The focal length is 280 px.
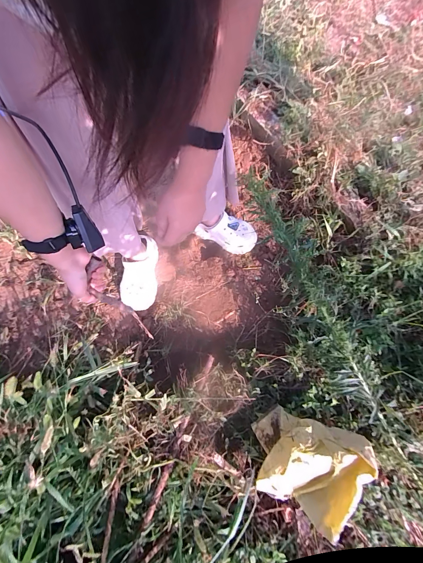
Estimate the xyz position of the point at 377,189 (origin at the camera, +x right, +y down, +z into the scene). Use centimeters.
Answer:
(55.1, -30.6, 93.3)

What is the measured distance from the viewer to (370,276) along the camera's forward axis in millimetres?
798

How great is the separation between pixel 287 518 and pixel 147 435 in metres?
0.376

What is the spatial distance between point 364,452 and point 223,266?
66.3 centimetres

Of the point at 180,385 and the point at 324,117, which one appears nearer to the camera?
the point at 180,385

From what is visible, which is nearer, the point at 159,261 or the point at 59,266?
the point at 59,266

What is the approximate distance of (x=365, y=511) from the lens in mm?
674

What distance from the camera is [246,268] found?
1009mm

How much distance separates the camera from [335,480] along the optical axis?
1.998 ft

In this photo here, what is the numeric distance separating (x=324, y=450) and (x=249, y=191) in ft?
2.908

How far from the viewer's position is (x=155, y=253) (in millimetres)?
986

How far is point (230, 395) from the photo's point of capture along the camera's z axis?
723 millimetres

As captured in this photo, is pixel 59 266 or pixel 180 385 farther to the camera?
pixel 180 385

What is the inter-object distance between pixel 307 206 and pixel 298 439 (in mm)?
745

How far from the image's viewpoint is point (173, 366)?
0.886 m

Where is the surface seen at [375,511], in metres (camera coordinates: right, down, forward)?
(0.392, 0.551, 0.672)

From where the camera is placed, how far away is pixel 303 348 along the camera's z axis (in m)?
0.791

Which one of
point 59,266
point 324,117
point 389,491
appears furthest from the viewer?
point 324,117

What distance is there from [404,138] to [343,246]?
2.197 feet

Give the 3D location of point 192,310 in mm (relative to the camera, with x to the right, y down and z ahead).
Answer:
(-65, 98, 949)

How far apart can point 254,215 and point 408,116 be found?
0.838m

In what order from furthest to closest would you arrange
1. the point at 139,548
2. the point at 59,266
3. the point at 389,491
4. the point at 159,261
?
the point at 159,261, the point at 389,491, the point at 139,548, the point at 59,266

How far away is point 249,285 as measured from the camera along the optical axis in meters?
0.993
